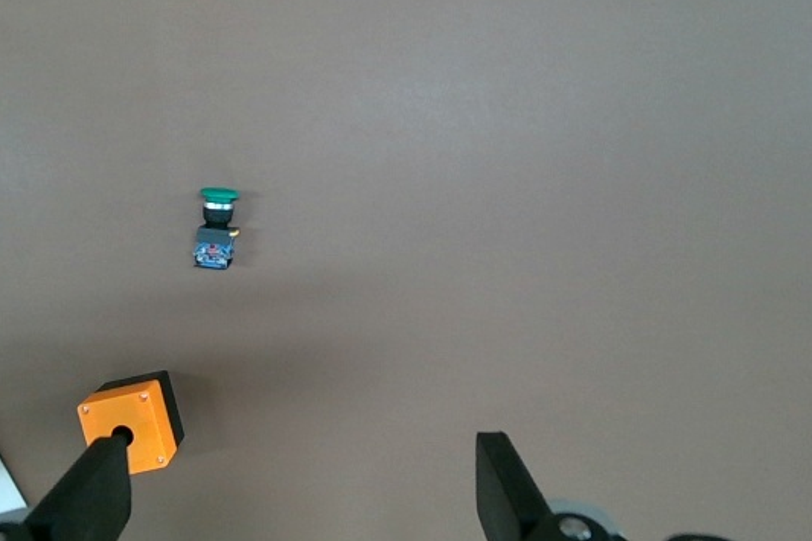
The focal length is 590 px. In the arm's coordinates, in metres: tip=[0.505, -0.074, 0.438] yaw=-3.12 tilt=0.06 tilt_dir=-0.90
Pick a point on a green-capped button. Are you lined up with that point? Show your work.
Green-capped button: at (218, 229)
Spot straight below the gripper: (342, 256)
Error right in the picture ≈ -0.122 m
Error up in the picture ≈ 0.032 m
Picture right, in the arm's axes = (cos(yaw), sin(yaw)) = (cos(-3.12), sin(-3.12)) = (-1.000, -0.022)
Picture up, in the arm's axes = (-sin(yaw), cos(yaw)) = (0.022, -1.000)
Move = error right × picture right + error up × picture up = -0.122 × (-1.000, -0.022) + 0.032 × (0.022, -1.000) = (0.123, -0.029) m
New position = tip + move = (0.505, -0.074) + (0.123, -0.029) = (0.628, -0.103) m
Length of the move = √(0.123² + (-0.029)²) = 0.126 m
Lined up (within 0.02 m)? 0.126 ≥ 0.02, so no
